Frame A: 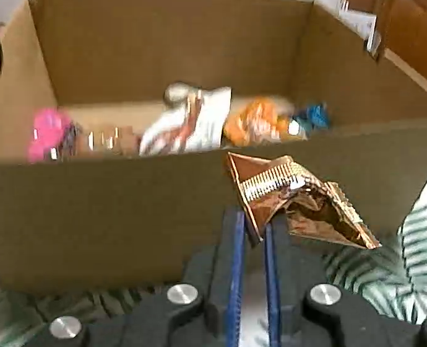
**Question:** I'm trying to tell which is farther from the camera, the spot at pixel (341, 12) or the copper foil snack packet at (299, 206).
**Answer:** I'd go with the spot at pixel (341, 12).

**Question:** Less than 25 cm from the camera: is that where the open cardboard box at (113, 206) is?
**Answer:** yes

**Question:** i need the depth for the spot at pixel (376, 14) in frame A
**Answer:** Looks like 180.9 cm.

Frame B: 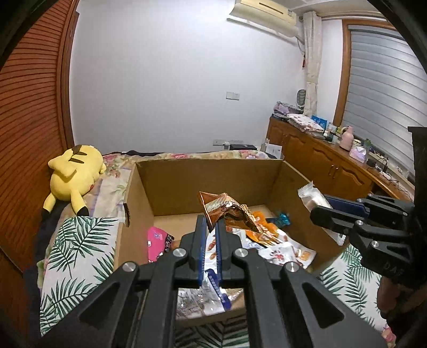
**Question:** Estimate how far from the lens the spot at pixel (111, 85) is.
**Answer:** Its depth is about 131.9 cm.

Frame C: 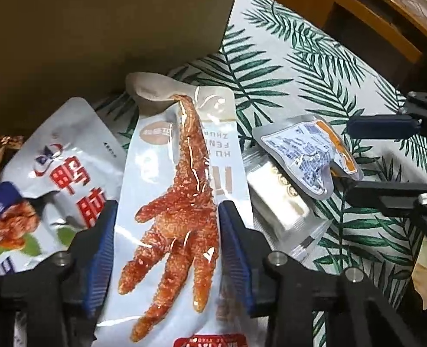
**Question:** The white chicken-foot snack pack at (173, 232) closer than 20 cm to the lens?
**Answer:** yes

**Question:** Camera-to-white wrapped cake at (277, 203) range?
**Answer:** It's about 15.4 cm away.

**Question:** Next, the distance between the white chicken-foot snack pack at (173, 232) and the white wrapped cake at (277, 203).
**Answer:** I get 6.7 cm.

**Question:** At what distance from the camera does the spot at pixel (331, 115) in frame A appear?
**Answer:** Approximately 37.1 cm.

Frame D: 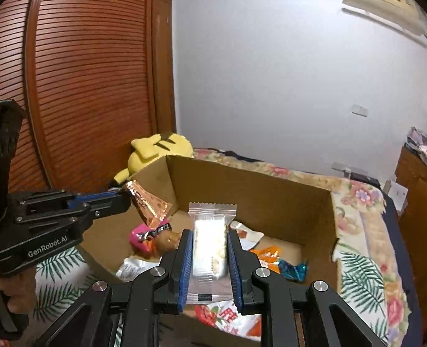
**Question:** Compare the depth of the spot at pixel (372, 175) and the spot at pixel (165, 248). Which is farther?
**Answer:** My answer is the spot at pixel (372, 175).

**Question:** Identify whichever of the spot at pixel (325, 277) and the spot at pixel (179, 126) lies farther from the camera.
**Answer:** It would be the spot at pixel (179, 126).

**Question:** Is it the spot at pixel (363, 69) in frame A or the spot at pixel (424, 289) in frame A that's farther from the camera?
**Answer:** Farther: the spot at pixel (363, 69) in frame A

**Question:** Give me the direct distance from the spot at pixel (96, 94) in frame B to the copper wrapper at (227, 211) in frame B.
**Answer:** That's roughly 199.2 cm.

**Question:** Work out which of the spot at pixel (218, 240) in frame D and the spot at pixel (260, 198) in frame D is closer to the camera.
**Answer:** Should be the spot at pixel (218, 240) in frame D.

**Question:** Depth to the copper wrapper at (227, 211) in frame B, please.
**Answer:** Estimated at 12.0 cm.

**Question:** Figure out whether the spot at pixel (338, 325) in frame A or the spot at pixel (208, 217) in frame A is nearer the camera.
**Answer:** The closer one is the spot at pixel (338, 325) in frame A.

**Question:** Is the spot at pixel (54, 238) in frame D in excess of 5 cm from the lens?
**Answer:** yes

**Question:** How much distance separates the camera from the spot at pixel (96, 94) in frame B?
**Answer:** Estimated at 130.4 cm.

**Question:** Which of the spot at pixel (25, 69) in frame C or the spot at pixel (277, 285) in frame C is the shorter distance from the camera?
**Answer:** The spot at pixel (277, 285) in frame C is nearer.

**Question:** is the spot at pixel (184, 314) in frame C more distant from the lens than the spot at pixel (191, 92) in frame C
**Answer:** no

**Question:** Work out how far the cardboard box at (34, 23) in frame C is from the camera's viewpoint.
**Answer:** That's 8.4 cm.

